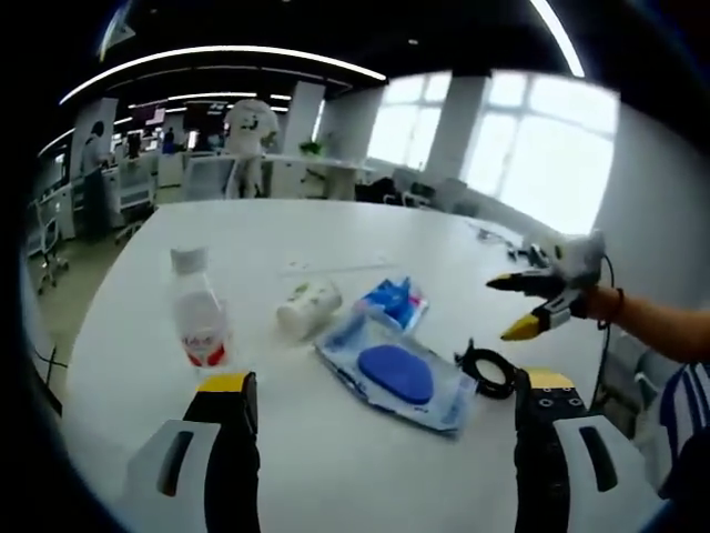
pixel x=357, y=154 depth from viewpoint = 4.5 m.
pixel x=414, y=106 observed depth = 3.1 m.
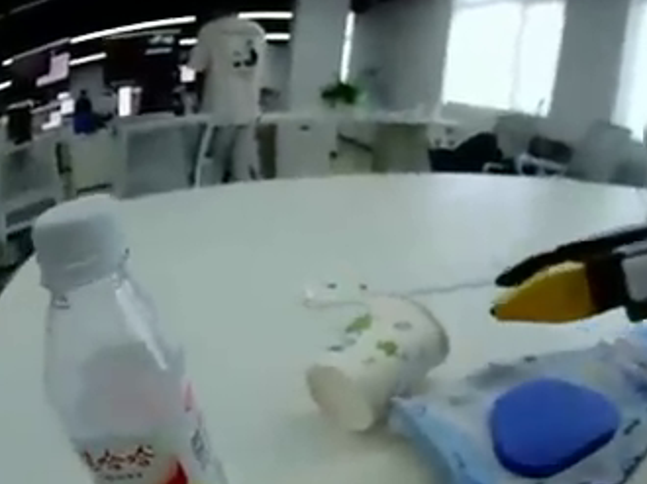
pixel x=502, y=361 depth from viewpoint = 0.3 m.
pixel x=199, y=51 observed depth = 2.3 m.
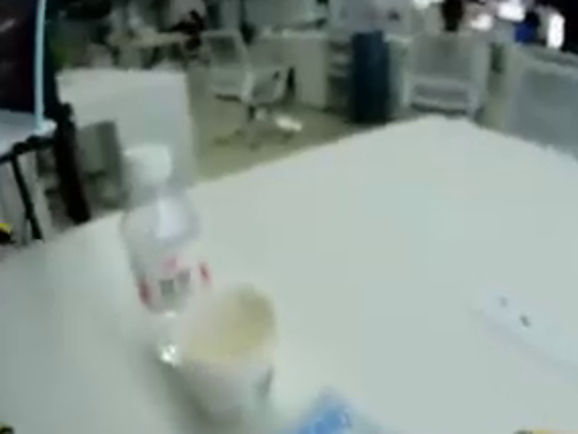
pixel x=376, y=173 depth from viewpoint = 0.7 m.
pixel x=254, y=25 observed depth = 5.4 m.
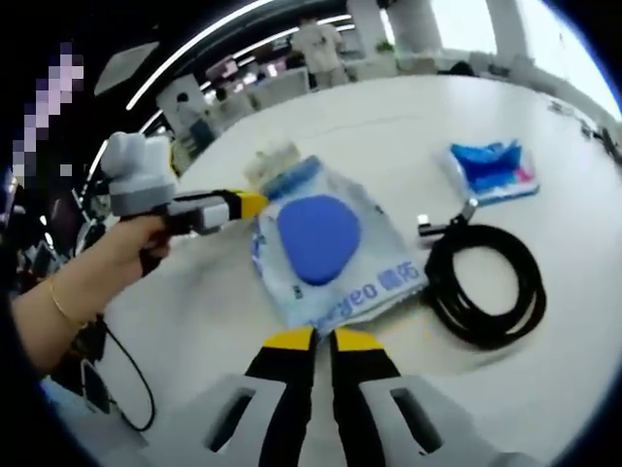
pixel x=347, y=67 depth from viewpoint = 2.2 m.
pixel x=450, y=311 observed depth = 0.1 m.
